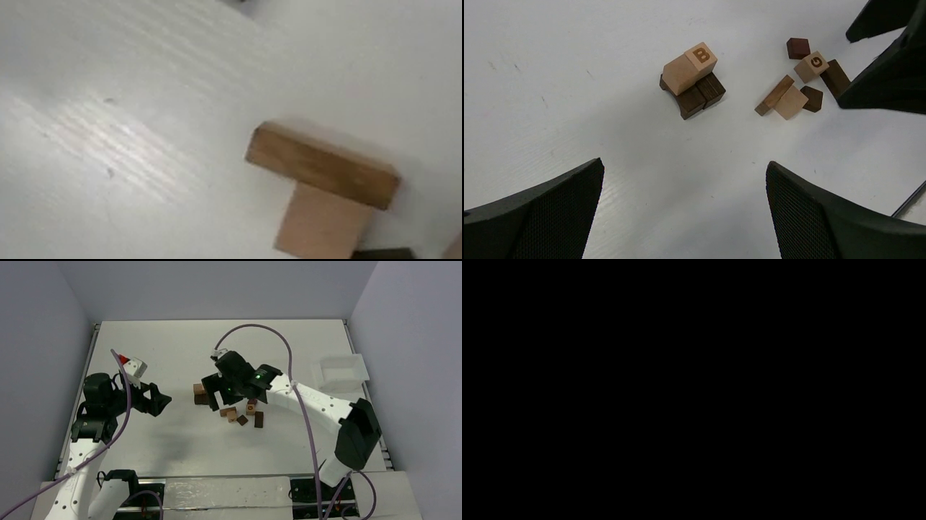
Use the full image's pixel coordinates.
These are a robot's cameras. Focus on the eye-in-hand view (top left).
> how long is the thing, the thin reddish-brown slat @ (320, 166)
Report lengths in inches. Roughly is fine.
Around 2 in long.
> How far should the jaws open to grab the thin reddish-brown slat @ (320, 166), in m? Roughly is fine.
Probably around 0.02 m.
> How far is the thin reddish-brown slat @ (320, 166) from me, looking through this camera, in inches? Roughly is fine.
It's roughly 10 in from the lens.
